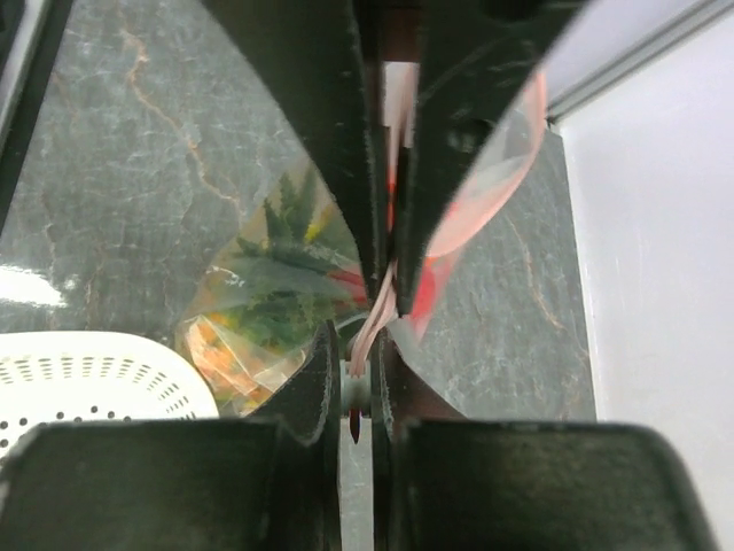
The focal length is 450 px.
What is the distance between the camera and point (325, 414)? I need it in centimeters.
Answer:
About 8.0 centimeters.
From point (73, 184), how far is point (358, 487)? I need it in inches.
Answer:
About 15.3 inches.
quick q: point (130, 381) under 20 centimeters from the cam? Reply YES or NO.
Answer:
NO.
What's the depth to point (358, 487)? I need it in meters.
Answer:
About 0.093 meters.
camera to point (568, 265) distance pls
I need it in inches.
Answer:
About 27.1 inches.
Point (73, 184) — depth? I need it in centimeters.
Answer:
About 37.1 centimeters.
